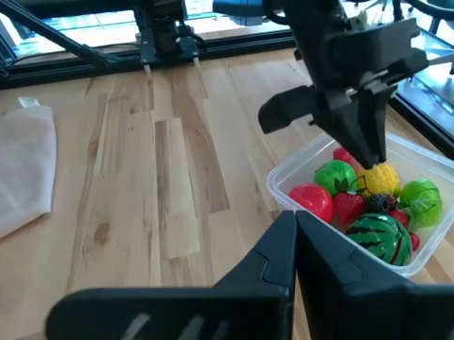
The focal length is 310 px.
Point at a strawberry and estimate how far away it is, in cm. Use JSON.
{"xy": [348, 201], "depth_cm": 33.5}
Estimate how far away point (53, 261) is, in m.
0.335
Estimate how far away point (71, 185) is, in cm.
42.1
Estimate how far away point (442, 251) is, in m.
0.334
